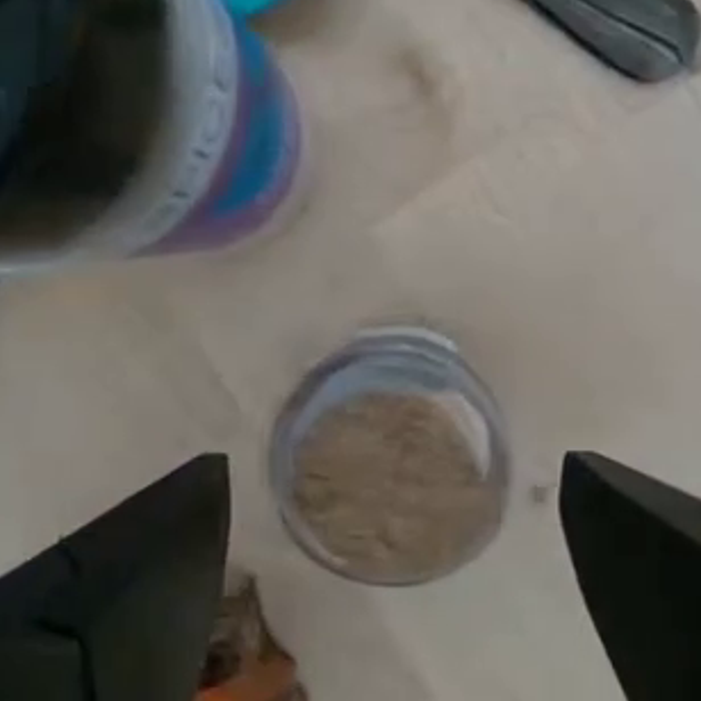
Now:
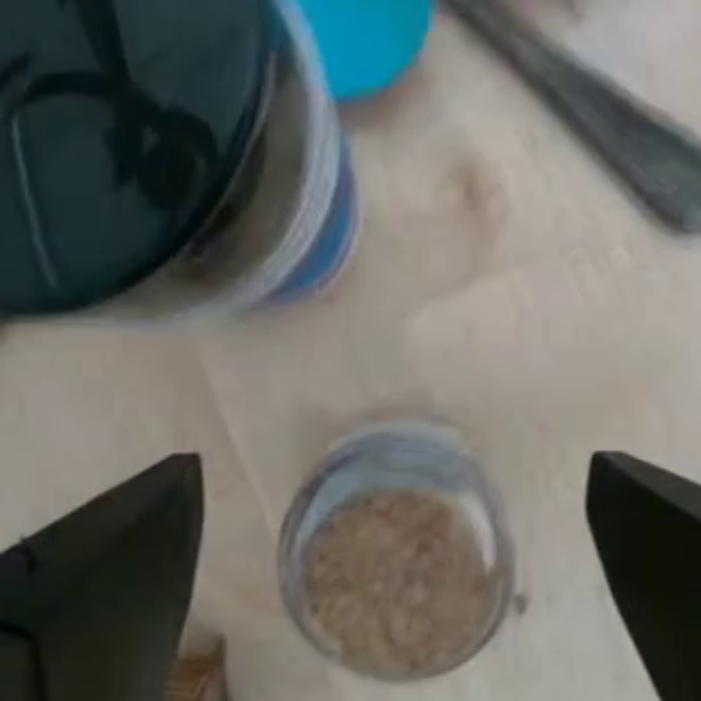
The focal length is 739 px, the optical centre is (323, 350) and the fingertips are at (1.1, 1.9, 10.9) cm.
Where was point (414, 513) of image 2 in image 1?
[395, 415]
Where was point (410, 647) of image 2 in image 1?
[413, 548]
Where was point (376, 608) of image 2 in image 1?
[373, 515]
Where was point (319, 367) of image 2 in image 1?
[296, 286]
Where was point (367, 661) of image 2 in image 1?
[373, 567]
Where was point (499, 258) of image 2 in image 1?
[461, 143]
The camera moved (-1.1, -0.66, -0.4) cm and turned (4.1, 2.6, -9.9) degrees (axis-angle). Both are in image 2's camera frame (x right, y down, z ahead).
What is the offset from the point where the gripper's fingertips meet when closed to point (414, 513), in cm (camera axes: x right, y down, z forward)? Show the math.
Match in image 1: (395, 415)
Lens distortion: small
With the camera's turn undone = (395, 415) rotated by (-4.1, -2.6, 9.9) degrees = (345, 477)
Shift in x = 345 - 414 = -69 px
Pixels from centre = 345 - 323 = 22 px
Depth = (focal length · move right - pixels from centre · move ahead) / shift = (739 · (-1.1) - 22 · (-0.4)) / (-69) = (-812.9 - (-8.8)) / (-69) = -804.1 / (-69) = 11.7 cm
Right of the camera = (x - centre x) · depth / focal length = (414 - 323) · 11.7 / 739 = 1.4 cm
Down from the camera = (y - centre y) · depth / focal length = (513 - 350) · 11.7 / 739 = 2.6 cm
From the fingertips = (right, down, depth) - fingertips = (1.4, 2.6, 11.7) - (1.1, 1.9, 10.9) = (0.3, 0.7, 0.8) cm
Would the fingertips close on that exact spot? yes
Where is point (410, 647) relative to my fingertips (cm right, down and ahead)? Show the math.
Match in image 1: (413, 548)
Lens distortion: small
With the camera's turn undone = (413, 548) rotated by (-4.1, -2.6, 9.9) degrees = (340, 615)
Shift in x = 340 - 410 = -70 px
Pixels from centre = 340 - 323 = 17 px
Depth = (focal length · move right - pixels from centre · move ahead) / shift = (739 · (-1.1) - 17 · (-0.4)) / (-70) = (-812.9 - (-6.8)) / (-70) = -806.1 / (-70) = 11.5 cm
Right of the camera = (x - centre x) · depth / focal length = (410 - 323) · 11.5 / 739 = 1.4 cm
Down from the camera = (y - centre y) · depth / focal length = (647 - 350) · 11.5 / 739 = 4.6 cm
From the fingertips = (right, down, depth) - fingertips = (1.4, 4.6, 11.5) - (1.1, 1.9, 10.9) = (0.3, 2.7, 0.6) cm
Would the fingertips close on that exact spot? no
